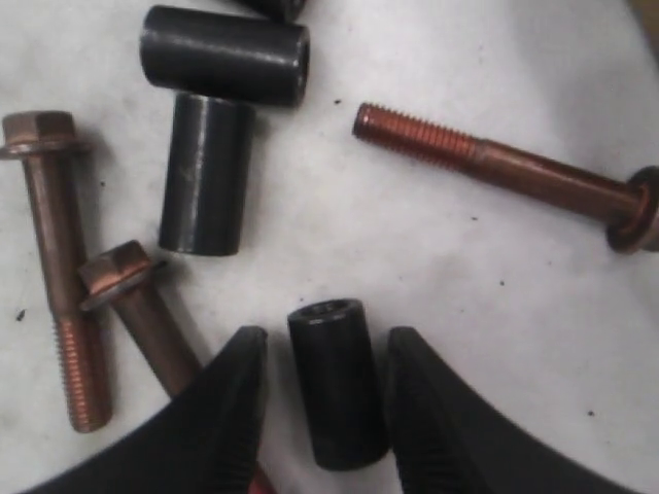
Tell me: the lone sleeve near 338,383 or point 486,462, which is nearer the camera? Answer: point 486,462
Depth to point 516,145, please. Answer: 122 millimeters
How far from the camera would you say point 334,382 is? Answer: 110 millimeters
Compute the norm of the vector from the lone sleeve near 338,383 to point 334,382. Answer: 1 millimeter
